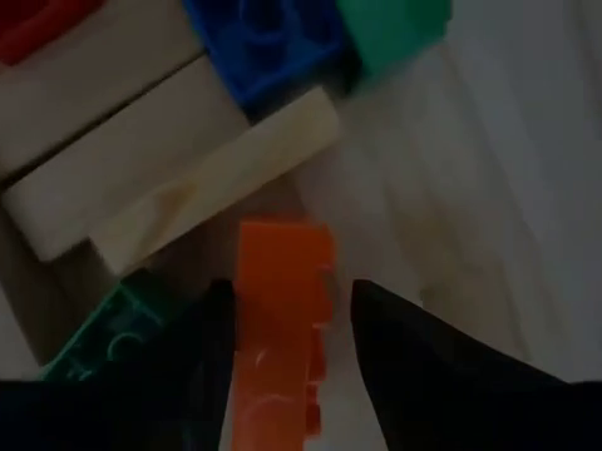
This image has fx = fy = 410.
Please tell me the depth of pixel (534, 219) as seen from the camera.
About 12.9 cm from the camera.
Please tell me the depth of the small orange plastic brick at (280, 295) as seen from the camera.
About 9.6 cm from the camera.
Please tell me the depth of pixel (483, 63) as seen from the camera.
About 12.2 cm from the camera.
Please tell me the depth of pixel (223, 263) as seen from the camera.
About 12.8 cm from the camera.
Please tell me the depth of pixel (68, 149) as seen from the camera.
About 11.1 cm from the camera.
